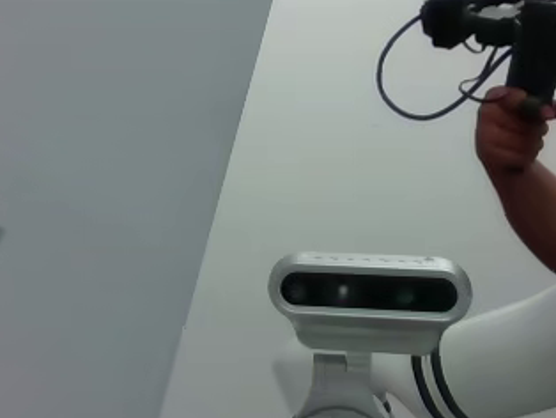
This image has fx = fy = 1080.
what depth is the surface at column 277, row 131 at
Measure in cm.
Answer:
254.2 centimeters, roughly.
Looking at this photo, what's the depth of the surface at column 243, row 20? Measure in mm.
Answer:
Approximately 972 millimeters.
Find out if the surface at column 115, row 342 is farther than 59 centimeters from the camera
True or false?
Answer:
true
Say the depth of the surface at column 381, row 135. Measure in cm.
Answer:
Close to 256.1 centimeters.
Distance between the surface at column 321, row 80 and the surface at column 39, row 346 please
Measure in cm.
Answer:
I get 174.5 centimeters.
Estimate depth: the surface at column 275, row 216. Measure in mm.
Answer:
2514 millimeters, roughly.
